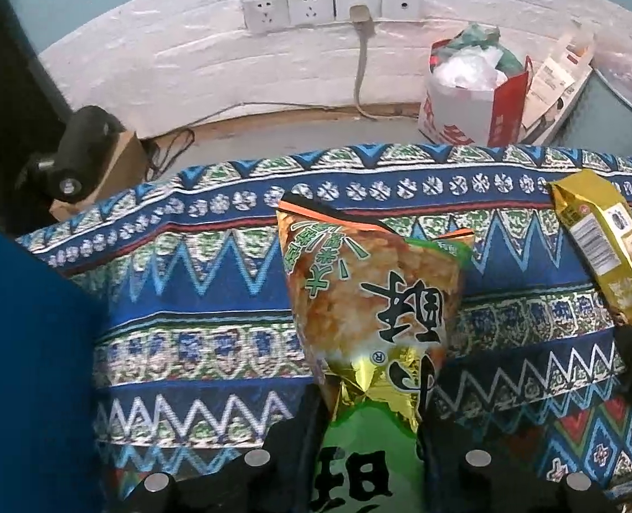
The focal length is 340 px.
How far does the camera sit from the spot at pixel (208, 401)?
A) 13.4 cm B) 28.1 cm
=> A
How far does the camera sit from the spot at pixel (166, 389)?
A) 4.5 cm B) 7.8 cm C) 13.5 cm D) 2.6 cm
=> C
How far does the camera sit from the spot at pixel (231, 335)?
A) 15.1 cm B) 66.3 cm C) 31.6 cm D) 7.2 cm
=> A
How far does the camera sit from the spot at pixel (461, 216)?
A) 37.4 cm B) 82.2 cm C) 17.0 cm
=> C
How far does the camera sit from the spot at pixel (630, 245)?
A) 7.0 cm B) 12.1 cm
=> B
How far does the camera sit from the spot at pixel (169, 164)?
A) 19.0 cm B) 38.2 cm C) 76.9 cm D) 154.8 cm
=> C
